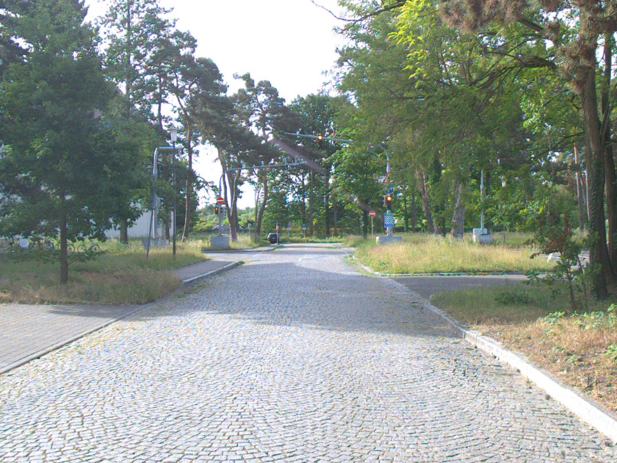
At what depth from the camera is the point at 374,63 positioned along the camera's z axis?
14.6m

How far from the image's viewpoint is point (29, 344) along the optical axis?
443 inches

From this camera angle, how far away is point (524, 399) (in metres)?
6.90

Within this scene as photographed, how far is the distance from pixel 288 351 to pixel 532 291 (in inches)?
290

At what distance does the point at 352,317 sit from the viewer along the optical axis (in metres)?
13.5

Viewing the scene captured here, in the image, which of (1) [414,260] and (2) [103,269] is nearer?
(2) [103,269]

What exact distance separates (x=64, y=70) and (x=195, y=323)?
29.9 feet

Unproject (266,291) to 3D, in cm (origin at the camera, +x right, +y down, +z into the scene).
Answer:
(-108, 146, 1918)

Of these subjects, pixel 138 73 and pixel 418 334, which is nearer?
pixel 418 334

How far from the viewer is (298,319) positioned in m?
13.0

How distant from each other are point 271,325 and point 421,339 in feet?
8.54

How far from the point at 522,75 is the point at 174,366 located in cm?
1080

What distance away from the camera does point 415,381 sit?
7.73 m

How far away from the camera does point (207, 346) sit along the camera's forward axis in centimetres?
1009

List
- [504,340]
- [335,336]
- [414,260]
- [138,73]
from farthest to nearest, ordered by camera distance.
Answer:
[138,73] → [414,260] → [335,336] → [504,340]

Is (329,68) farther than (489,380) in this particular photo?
Yes

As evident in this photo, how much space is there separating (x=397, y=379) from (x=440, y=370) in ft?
1.89

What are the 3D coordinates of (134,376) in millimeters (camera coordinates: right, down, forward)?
(-1887, 1502, 8191)

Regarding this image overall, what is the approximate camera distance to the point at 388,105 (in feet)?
50.6

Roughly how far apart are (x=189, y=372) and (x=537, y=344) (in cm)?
414

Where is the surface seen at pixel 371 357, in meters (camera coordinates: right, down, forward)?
(0.77, 1.47, 9.15)

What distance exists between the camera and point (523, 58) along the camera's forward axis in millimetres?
15403

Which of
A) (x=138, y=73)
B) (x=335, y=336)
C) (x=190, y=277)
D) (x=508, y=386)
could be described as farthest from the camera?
(x=138, y=73)
